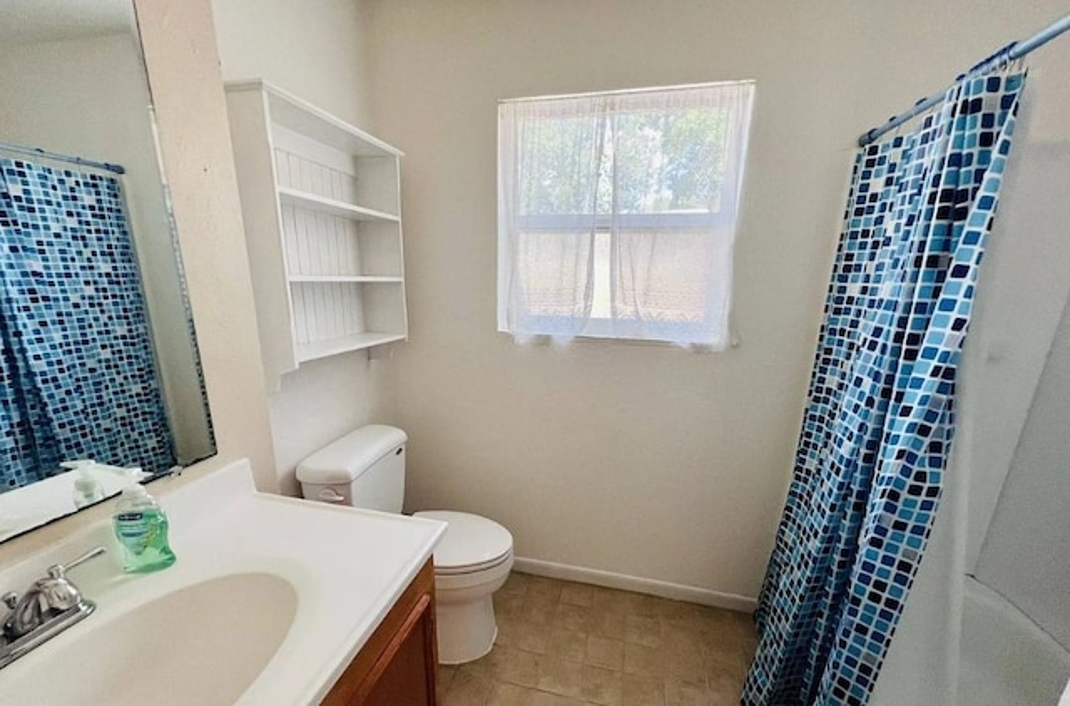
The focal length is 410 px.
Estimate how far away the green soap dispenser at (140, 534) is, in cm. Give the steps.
Endpoints: (134, 483), (152, 572)
Actual size ≈ 16.4 cm
Apparent size = sqrt((152 - 134)^2 + (572 - 483)^2) = 91 px
Distance from the camera = focal length * actual size / apparent size = 410 * 16.4 / 91 = 73.9 cm
